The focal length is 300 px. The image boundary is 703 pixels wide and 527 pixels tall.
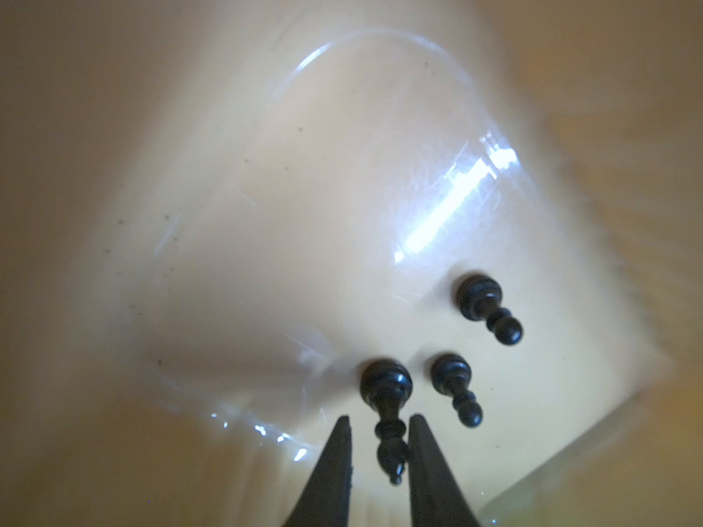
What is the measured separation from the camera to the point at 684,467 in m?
0.120

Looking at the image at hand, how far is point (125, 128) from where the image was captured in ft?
0.257

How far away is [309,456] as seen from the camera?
0.419 feet

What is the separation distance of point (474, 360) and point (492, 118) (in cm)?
8.3

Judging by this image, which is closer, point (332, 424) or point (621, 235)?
point (621, 235)

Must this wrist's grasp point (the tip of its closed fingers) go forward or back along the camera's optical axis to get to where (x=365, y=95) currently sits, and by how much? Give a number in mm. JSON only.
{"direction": "back", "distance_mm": 19}

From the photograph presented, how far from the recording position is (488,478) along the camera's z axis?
0.497ft

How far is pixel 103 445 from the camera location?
0.090 metres

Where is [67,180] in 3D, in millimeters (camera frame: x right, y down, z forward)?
(-71, -20, 82)

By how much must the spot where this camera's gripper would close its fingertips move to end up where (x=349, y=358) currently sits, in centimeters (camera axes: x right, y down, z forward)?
(-0.8, -1.9, 1.5)

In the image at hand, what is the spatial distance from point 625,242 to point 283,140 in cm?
10.6

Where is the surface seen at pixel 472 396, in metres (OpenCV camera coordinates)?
(0.042, 0.043, 0.098)

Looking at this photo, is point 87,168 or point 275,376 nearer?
point 87,168

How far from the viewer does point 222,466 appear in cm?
10.8

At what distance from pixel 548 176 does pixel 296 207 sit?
0.075m

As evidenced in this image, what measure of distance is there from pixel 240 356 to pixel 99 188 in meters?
0.059

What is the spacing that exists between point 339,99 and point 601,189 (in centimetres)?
7.5

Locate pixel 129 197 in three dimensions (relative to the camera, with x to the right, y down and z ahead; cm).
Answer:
(-5.8, -1.6, 8.4)

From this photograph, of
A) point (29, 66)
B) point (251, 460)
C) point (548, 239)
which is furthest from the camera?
point (251, 460)

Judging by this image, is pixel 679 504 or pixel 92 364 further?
pixel 679 504

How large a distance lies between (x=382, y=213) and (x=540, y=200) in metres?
0.050

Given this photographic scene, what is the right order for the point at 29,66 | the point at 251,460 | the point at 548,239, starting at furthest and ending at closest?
the point at 251,460
the point at 548,239
the point at 29,66

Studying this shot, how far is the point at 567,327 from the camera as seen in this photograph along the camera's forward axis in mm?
112

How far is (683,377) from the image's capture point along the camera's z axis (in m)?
0.118

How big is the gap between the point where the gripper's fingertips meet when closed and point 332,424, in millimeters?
35

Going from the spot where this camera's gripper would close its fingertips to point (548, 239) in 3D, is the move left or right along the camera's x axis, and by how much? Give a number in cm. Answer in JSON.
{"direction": "right", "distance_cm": 5.8}

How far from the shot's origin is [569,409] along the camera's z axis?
13.4 centimetres
